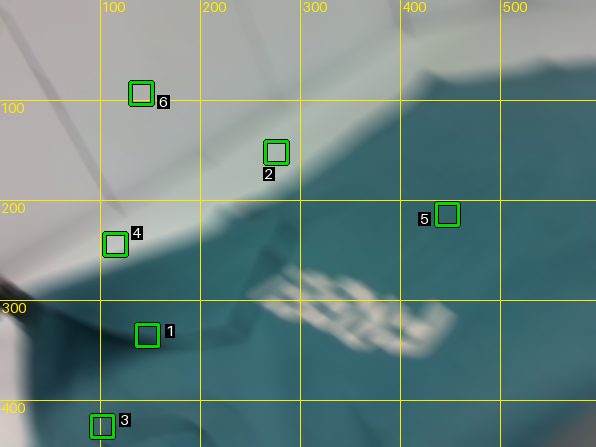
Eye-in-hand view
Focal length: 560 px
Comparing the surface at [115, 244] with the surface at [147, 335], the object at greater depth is the surface at [115, 244].
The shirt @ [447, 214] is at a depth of 0.494m.
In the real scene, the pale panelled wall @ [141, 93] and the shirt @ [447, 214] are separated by 0.629m, point to point.
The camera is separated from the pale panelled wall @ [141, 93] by 0.938m.
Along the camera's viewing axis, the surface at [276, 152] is 0.883m out.
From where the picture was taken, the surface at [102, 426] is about 0.412m away.
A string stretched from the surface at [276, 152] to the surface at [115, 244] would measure 0.277m.
